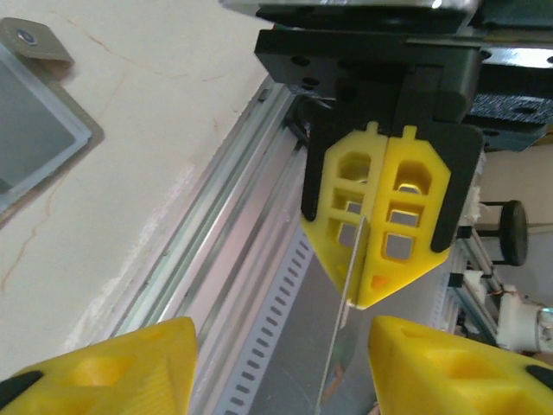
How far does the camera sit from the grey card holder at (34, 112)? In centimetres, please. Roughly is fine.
20 cm
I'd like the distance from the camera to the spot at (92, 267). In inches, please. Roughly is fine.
9 in
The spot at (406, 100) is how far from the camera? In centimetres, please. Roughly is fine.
10 cm
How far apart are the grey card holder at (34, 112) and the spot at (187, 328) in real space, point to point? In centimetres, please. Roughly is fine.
19 cm
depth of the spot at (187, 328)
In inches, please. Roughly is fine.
3 in
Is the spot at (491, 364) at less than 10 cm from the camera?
yes
